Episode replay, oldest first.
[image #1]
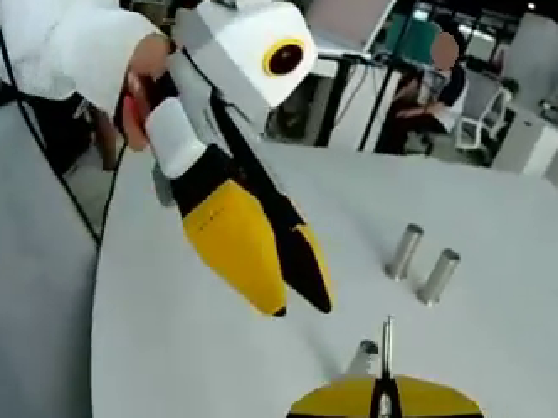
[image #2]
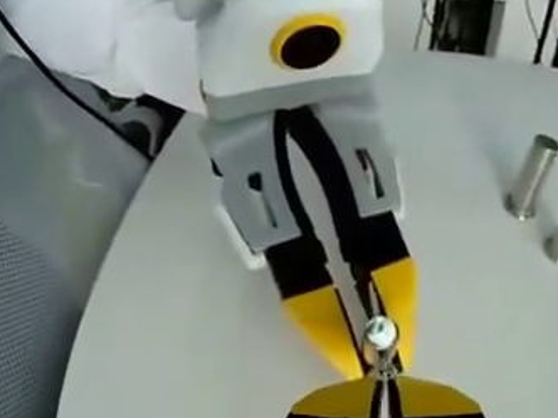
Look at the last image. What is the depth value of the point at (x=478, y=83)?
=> 0.374 m
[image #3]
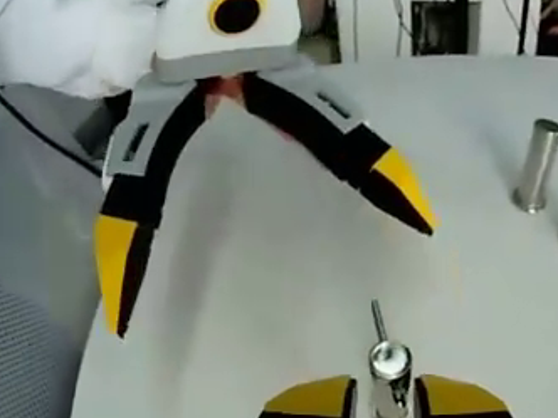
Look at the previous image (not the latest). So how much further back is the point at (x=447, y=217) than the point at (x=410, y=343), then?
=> 0.097 m
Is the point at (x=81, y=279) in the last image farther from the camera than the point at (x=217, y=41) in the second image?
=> yes
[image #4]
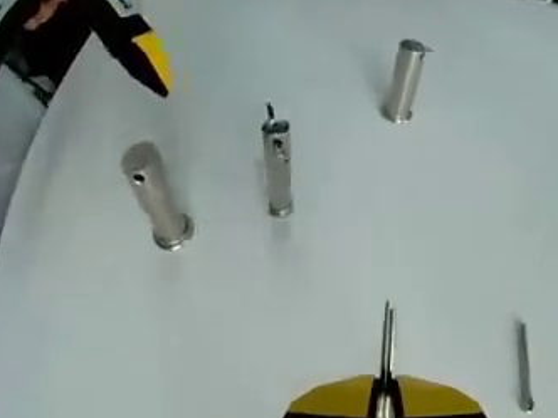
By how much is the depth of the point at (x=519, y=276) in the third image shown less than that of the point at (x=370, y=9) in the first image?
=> 0.499 m
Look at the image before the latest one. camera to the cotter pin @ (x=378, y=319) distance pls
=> 0.170 m
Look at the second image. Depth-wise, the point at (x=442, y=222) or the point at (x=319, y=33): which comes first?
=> the point at (x=319, y=33)
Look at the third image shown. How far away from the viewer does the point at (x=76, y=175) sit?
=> 0.275 m
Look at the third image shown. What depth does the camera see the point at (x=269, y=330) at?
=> 0.184 m
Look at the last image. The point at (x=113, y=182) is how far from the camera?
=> 0.241 m
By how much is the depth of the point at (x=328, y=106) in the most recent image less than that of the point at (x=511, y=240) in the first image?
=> 0.225 m
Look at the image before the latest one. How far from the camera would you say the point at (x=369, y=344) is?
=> 0.162 m
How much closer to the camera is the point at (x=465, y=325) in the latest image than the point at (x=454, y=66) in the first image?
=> 1.918 m
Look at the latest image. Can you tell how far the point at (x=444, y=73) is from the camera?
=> 0.306 m
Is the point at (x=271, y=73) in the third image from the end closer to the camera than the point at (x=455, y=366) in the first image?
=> yes
